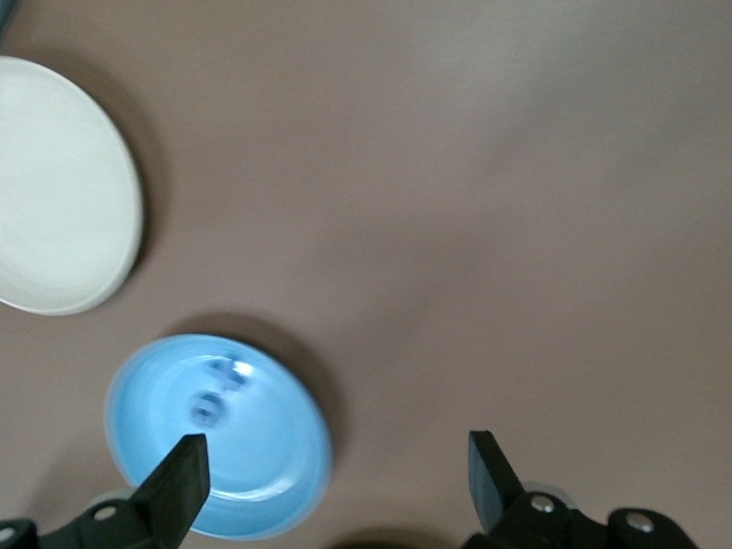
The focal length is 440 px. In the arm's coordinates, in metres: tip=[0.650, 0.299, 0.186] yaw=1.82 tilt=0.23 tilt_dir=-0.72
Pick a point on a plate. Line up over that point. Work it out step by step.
Plate: at (70, 185)
Spot straight below the gripper: (396, 297)
Gap right in the picture ≈ -0.263 m
Gap up in the picture ≈ 0.085 m
Picture right, in the arm's axes = (cos(yaw), sin(yaw)) = (cos(1.82), sin(1.82)) = (-0.247, 0.969)
Picture up, in the arm's axes = (-sin(yaw), cos(yaw)) = (-0.969, -0.247)
Move = gap right · picture right + gap up · picture up = -0.263 · (-0.247, 0.969) + 0.085 · (-0.969, -0.247) = (-0.017, -0.276) m
Target = tip + move = (0.650, 0.299) + (-0.017, -0.276) = (0.633, 0.023) m
Distance to move = √((-0.017)² + (-0.276)²) = 0.277 m
Lined up before moving (within 0.02 m)? 0.277 ≥ 0.02, so no
